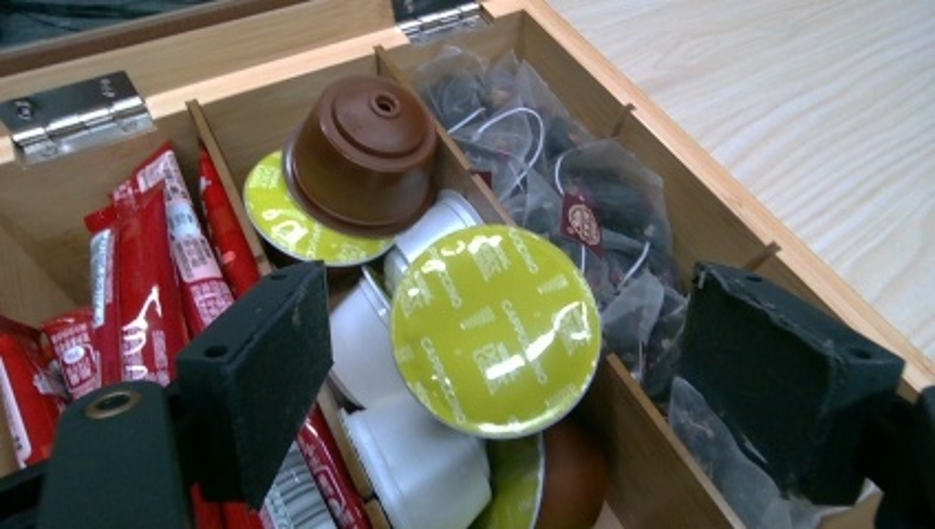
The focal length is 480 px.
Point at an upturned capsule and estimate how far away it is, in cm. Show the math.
Location: (362, 155)
Endpoints: (328, 223), (411, 92)
Size in the image = sqrt((411 - 328)^2 + (223 - 92)^2) = 155 px
Physical size ≈ 4.9 cm
Distance from the camera = focal length * physical size / size in the image = 480 * 4.9 / 155 = 15.2 cm
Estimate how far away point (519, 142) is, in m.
0.18
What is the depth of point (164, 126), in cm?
16.4
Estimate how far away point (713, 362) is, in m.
0.09
